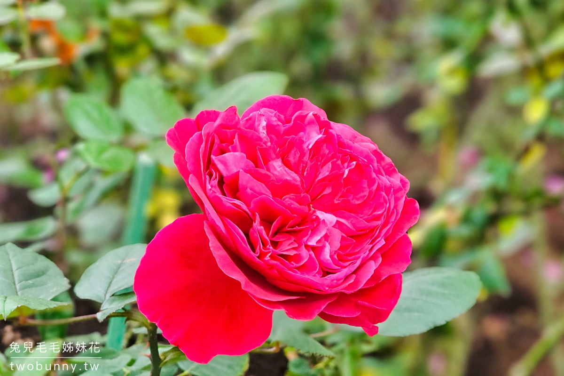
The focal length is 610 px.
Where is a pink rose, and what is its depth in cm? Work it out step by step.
Location: (276, 228)
Edges: (138, 308), (391, 163)
Apparent size = sqrt((391 - 138)^2 + (308 - 163)^2) = 292 px
True size: about 9.1 cm
Depth = focal length * true size / apparent size = 610 * 9.1 / 292 = 19.0 cm
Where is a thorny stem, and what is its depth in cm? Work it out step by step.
Location: (63, 320)
Edges: (19, 324), (126, 314)
Apparent size = sqrt((126 - 19)^2 + (324 - 314)^2) = 107 px
True size: about 3.7 cm
Depth = focal length * true size / apparent size = 610 * 3.7 / 107 = 21.1 cm
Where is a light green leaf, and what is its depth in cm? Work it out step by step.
Location: (431, 300)
Edges: (379, 330), (477, 276)
Apparent size = sqrt((477 - 379)^2 + (330 - 276)^2) = 112 px
True size: about 4.2 cm
Depth = focal length * true size / apparent size = 610 * 4.2 / 112 = 22.9 cm
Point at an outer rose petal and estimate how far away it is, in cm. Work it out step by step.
Location: (196, 295)
Edges: (153, 239), (242, 353)
Apparent size = sqrt((242 - 153)^2 + (353 - 239)^2) = 145 px
True size: about 4.4 cm
Depth = focal length * true size / apparent size = 610 * 4.4 / 145 = 18.5 cm
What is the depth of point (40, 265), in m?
0.215
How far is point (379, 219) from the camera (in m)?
0.195
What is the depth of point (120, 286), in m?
0.206
